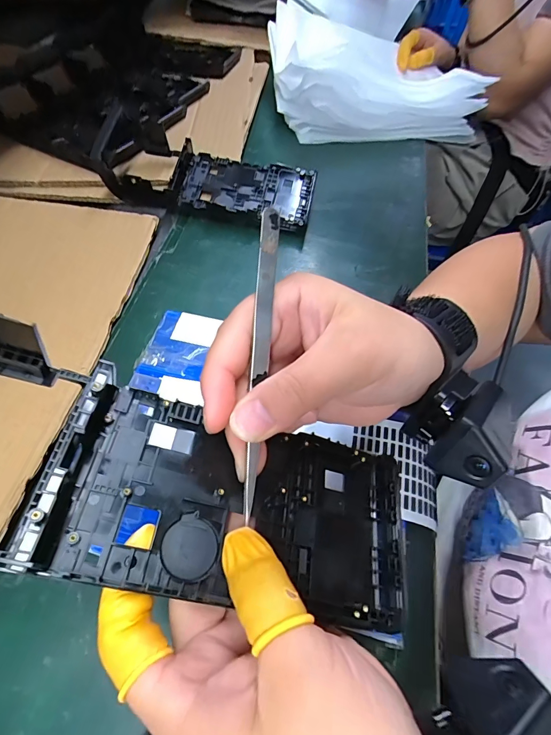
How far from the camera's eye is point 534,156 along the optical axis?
0.740m

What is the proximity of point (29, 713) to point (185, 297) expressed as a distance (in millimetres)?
290

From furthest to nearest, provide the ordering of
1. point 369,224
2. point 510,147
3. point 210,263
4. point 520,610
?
point 510,147 → point 369,224 → point 210,263 → point 520,610

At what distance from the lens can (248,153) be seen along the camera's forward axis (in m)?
0.489

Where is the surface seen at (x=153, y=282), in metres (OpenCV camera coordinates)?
(-0.116, -0.078, 0.341)

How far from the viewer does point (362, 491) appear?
0.186 metres

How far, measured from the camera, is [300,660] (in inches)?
4.00

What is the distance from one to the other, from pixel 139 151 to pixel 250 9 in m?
0.446

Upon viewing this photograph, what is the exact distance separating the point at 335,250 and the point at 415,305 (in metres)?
0.220

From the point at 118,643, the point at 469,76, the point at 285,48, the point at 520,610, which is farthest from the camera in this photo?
the point at 285,48

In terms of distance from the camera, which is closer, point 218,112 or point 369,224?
point 369,224

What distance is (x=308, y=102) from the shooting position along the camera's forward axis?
0.482 metres

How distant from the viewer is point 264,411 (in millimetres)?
140

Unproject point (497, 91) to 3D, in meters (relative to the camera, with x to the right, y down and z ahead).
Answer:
(0.347, -0.432, 0.611)

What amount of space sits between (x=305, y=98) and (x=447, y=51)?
363 millimetres

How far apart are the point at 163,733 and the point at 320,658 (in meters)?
0.049

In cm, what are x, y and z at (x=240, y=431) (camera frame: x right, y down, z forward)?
(-1.4, 2.5, 13.8)

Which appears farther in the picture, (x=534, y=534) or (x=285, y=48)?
(x=285, y=48)

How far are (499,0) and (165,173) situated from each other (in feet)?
1.982

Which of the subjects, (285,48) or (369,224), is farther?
(285,48)

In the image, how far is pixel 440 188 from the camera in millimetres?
788

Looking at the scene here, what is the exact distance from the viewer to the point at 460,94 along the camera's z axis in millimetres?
509

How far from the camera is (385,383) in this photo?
14.8cm
